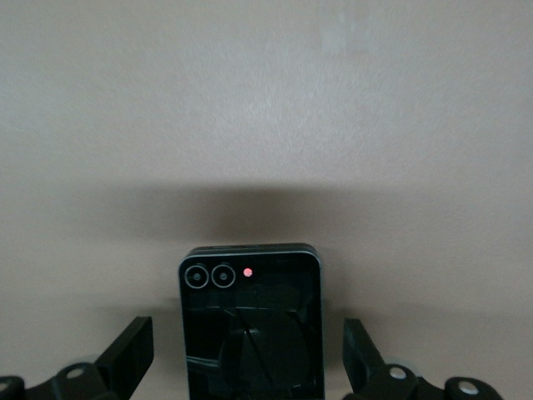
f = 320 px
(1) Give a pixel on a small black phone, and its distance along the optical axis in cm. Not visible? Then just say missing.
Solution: 251,325, 14.3 centimeters
